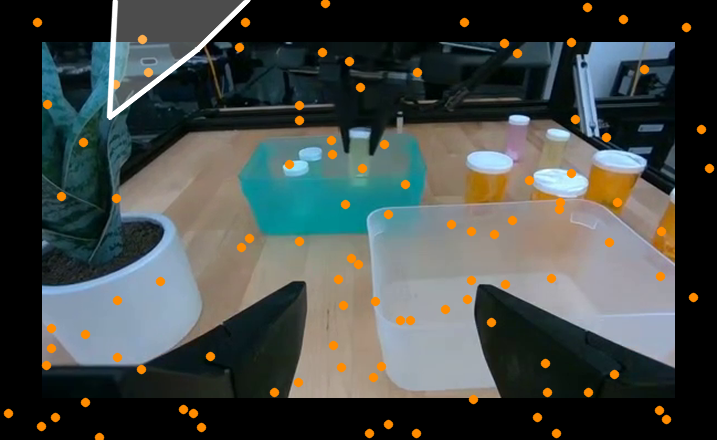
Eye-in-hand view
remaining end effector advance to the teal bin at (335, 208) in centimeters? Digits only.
26.3
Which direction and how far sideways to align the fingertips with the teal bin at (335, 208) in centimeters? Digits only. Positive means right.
-3.7
